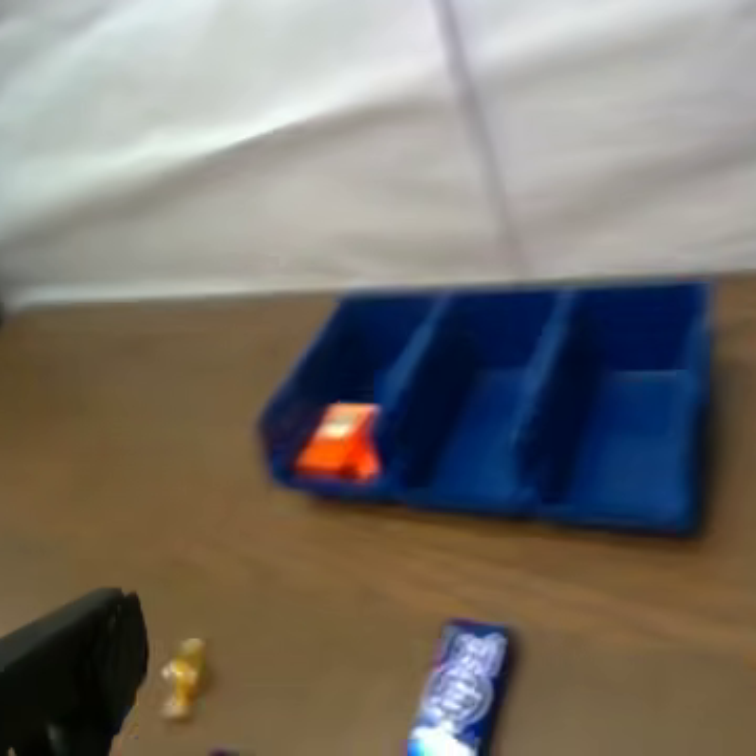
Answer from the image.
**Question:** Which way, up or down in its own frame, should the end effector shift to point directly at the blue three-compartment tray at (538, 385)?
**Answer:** down

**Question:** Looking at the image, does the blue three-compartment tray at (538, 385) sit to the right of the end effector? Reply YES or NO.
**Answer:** YES

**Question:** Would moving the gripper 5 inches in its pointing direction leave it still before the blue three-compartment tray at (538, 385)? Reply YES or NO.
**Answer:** YES

